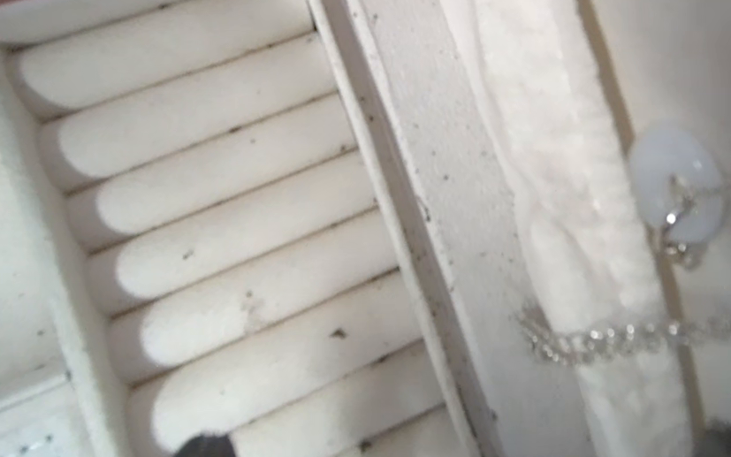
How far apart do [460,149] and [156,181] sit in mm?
69

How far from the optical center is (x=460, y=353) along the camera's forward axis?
0.138 metres

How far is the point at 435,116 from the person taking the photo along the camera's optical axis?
13.7 cm

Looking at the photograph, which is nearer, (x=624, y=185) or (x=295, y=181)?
(x=624, y=185)

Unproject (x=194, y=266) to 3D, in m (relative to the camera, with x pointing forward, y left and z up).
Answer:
(0.140, 0.036, -0.006)

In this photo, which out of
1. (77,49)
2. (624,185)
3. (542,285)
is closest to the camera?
(624,185)

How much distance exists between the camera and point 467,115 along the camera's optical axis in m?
0.136

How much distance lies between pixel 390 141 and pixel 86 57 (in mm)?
70

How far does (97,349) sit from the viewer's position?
0.440 feet

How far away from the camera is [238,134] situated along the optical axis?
147 millimetres

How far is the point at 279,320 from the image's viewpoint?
0.142 m

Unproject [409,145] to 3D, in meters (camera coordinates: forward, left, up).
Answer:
(0.137, -0.011, 0.018)

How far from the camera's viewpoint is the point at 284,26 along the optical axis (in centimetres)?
14.1

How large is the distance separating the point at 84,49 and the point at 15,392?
0.234ft

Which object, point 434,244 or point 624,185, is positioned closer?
point 624,185

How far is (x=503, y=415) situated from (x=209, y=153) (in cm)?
8.7

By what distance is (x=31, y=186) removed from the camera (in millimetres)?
132
